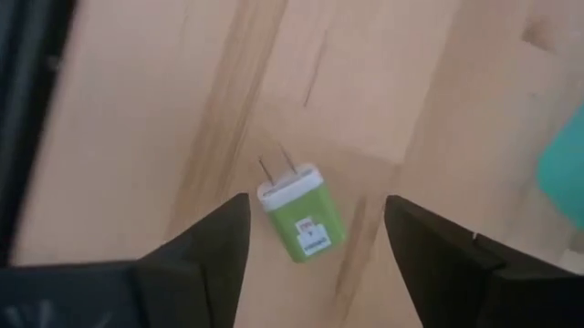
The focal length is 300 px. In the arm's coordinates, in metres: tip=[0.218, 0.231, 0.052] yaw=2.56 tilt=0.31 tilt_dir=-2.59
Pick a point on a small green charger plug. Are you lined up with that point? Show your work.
Small green charger plug: at (295, 197)
Going straight down, the gripper lands at: (304, 196)
Error right in the picture ≈ -0.004 m
Error up in the picture ≈ -0.001 m
Picture right, in the arm's axes = (cos(yaw), sin(yaw)) = (cos(2.56), sin(2.56)) = (-0.836, 0.549)
Picture up, in the arm's axes = (-sin(yaw), cos(yaw)) = (-0.549, -0.836)
Move = error right * picture right + error up * picture up = -0.004 * (-0.836, 0.549) + (-0.001) * (-0.549, -0.836) = (0.004, -0.001) m
Target = tip + move = (0.218, 0.231) + (0.004, -0.001) = (0.222, 0.230) m
Length of the move = sqrt(0.004^2 + (-0.001)^2) = 0.004 m
Lined up (within 0.02 m)? 0.004 < 0.02, so yes
